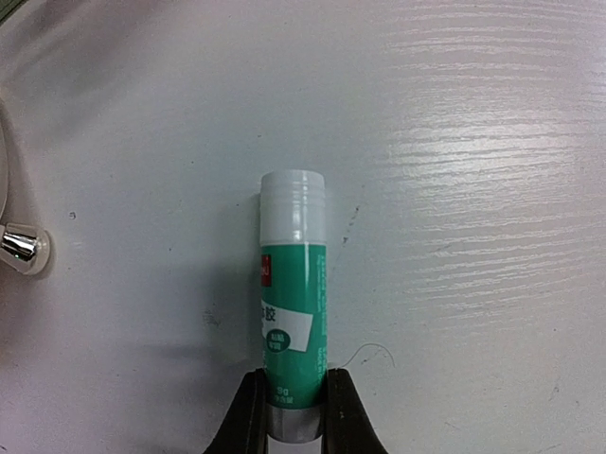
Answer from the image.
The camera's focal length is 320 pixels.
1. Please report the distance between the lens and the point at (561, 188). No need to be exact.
About 9 centimeters.
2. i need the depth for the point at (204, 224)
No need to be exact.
About 12 centimeters.
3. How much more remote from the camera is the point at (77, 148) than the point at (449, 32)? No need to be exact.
About 3 centimeters.
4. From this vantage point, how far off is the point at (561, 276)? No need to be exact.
About 9 centimeters.
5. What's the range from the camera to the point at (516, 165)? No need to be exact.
About 9 centimeters.
